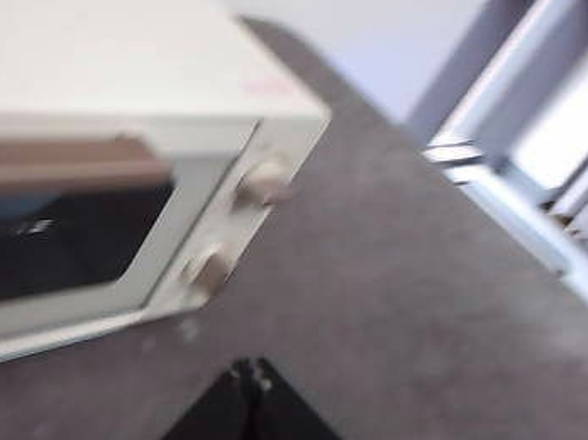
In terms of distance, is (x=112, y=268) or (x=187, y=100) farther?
(x=112, y=268)

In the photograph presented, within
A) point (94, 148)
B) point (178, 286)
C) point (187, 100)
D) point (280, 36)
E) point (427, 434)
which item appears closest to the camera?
point (94, 148)

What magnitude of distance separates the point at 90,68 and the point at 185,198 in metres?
0.103

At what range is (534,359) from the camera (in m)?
0.820

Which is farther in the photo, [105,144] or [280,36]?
[280,36]

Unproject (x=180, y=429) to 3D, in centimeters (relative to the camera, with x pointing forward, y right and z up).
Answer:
(10.2, -1.5, -2.8)

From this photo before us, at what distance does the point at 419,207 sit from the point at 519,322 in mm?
191

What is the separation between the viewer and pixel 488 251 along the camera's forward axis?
97.1 cm

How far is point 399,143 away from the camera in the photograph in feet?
3.646

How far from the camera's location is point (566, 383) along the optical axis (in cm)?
81.6

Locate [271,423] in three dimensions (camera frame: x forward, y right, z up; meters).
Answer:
(0.104, -0.003, -0.028)

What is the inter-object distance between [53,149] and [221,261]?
0.200m

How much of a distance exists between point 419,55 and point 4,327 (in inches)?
55.62

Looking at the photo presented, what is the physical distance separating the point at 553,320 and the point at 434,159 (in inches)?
12.43

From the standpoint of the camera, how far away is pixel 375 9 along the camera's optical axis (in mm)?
1432

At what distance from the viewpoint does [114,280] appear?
462 mm

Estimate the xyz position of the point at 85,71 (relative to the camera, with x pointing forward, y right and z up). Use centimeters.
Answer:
(36.2, -9.9, 7.1)

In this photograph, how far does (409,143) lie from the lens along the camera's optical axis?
44.54 inches

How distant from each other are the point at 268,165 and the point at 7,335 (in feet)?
0.600

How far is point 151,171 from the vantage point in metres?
0.354

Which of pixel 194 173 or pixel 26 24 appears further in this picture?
pixel 194 173

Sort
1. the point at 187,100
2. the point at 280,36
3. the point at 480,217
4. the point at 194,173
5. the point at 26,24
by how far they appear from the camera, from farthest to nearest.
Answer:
1. the point at 280,36
2. the point at 480,217
3. the point at 194,173
4. the point at 187,100
5. the point at 26,24

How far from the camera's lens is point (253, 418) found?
10.8 centimetres
